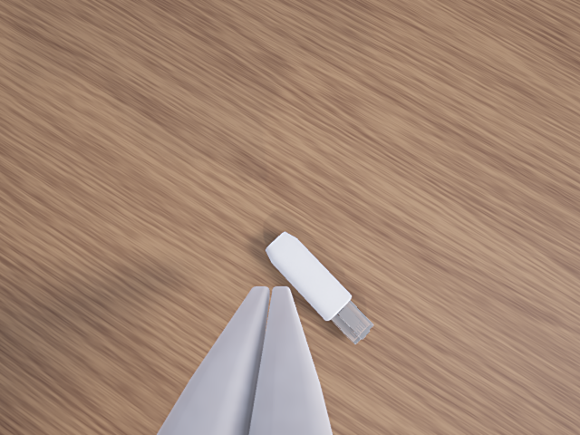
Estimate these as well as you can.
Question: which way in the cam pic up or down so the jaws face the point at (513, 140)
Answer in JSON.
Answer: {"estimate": "up"}

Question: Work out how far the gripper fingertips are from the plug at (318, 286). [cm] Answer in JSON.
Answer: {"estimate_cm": 3.7}

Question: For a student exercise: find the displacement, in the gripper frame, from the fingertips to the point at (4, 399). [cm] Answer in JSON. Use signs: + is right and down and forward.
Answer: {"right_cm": -11.4, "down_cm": 5.8, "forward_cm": 0.8}

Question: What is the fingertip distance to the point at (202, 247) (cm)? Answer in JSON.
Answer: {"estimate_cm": 5.9}

